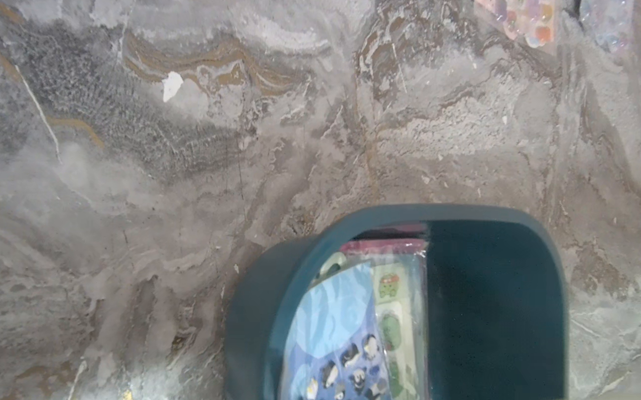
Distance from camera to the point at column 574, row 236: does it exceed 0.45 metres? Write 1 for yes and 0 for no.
0
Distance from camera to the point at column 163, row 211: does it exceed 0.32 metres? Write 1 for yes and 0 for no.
0
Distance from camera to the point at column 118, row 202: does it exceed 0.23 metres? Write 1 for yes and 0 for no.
0
